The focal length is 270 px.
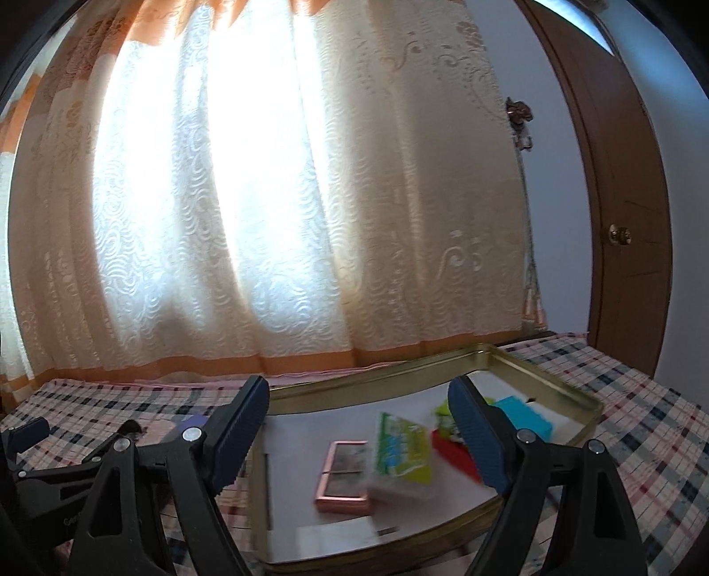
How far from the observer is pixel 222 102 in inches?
11.18

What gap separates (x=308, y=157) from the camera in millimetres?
322

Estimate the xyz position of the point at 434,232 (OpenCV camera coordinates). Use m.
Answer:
(0.111, -0.105, 0.371)

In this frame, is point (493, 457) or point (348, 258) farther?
point (348, 258)

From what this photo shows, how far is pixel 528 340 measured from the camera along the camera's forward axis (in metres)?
0.424

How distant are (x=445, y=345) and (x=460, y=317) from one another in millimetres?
53

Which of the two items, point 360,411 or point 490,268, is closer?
point 360,411

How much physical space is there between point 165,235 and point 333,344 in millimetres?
332

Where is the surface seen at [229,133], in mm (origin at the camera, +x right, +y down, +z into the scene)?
(-183, -246, 300)

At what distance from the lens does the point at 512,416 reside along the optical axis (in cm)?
19.4

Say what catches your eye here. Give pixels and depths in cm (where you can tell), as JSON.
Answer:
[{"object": "door", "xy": [621, 199]}, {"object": "gold tin tray", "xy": [551, 380], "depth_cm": 22.3}]

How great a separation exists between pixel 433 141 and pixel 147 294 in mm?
518

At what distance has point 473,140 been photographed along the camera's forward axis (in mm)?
332

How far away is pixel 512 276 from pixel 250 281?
16.51 inches

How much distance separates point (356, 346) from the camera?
1.370 ft

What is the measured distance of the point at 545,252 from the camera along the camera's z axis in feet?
1.553

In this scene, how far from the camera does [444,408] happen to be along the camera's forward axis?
0.660 ft

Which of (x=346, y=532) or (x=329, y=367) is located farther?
(x=329, y=367)
